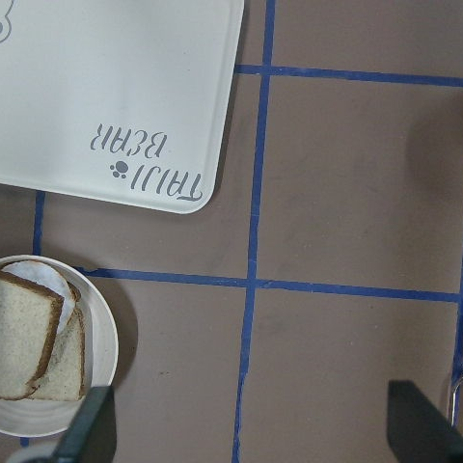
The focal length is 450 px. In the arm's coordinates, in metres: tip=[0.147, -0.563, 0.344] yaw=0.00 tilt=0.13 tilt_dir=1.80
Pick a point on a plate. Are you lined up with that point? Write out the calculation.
Plate: at (23, 419)
Spot straight below the gripper: (236, 294)
Gap right in the image ≈ -0.243 m
Gap up in the image ≈ -0.138 m
Image right, in the arm's axes = (cos(yaw), sin(yaw)) = (cos(0.00), sin(0.00)) = (1.000, 0.000)
Image up, in the arm's axes = (-sin(yaw), cos(yaw)) = (0.000, 1.000)
Move = gap right * image right + gap up * image up = -0.243 * (1.000, 0.000) + (-0.138) * (0.000, 1.000) = (-0.243, -0.138) m
Goal = tip + move = (0.147, -0.563) + (-0.243, -0.138) = (-0.096, -0.701) m
Length of the move = sqrt((-0.243)^2 + (-0.138)^2) = 0.279 m
Lined up (within 0.02 m)? 0.279 >= 0.02, so no
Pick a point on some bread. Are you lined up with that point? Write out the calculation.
Bread: at (11, 322)
Spot straight below the gripper: (236, 294)
Gap right in the image ≈ -0.236 m
Gap up in the image ≈ -0.022 m
Image right, in the arm's axes = (cos(yaw), sin(yaw)) = (cos(0.00), sin(0.00)) = (1.000, 0.000)
Image up, in the arm's axes = (-sin(yaw), cos(yaw)) = (0.000, 1.000)
Move = gap right * image right + gap up * image up = -0.236 * (1.000, 0.000) + (-0.022) * (0.000, 1.000) = (-0.236, -0.022) m
Goal = tip + move = (0.147, -0.563) + (-0.236, -0.022) = (-0.089, -0.585) m
Length of the move = sqrt((-0.236)^2 + (-0.022)^2) = 0.237 m
Lined up (within 0.02 m)? 0.237 >= 0.02, so no
